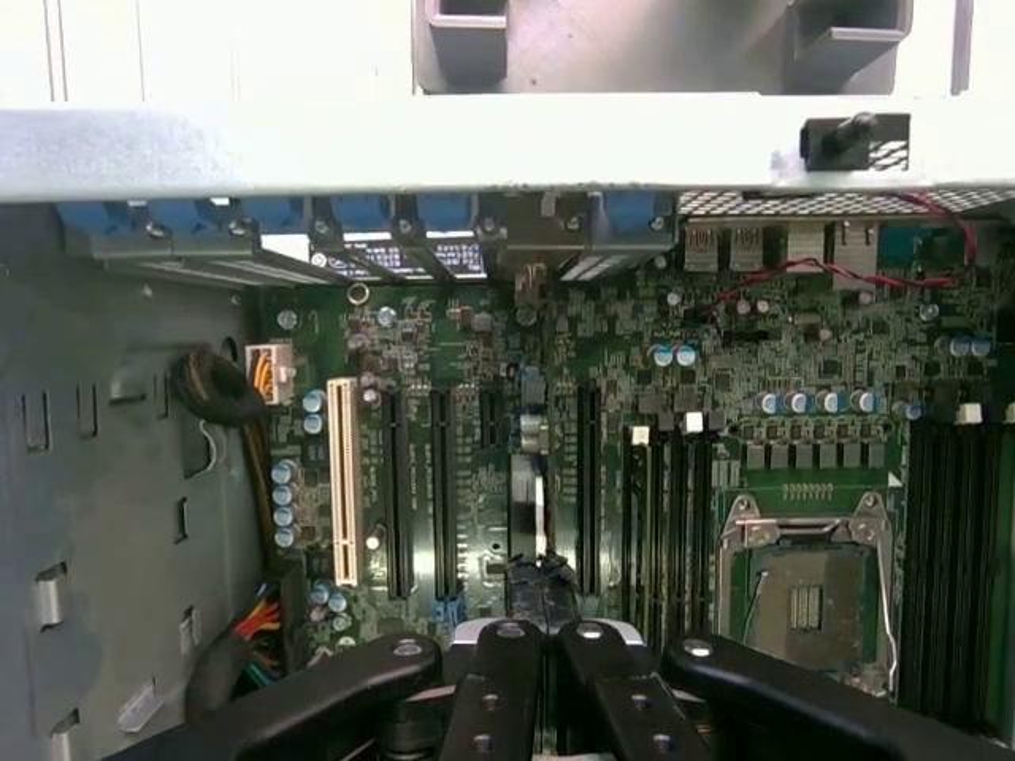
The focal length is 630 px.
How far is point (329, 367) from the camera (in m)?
0.26
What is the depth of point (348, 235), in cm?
15.2
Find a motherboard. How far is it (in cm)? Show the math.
Position in the image: (755, 460)
Edge pixels: (272, 416), (1000, 483)
Span in pixels = sqrt((1000 - 272)^2 + (483 - 416)^2) = 731 px
Actual span ≈ 31.4 cm
Distance = focal length * actual span / span in pixels = 630 * 31.4 / 731 = 27.1 cm
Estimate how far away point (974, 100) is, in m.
0.11
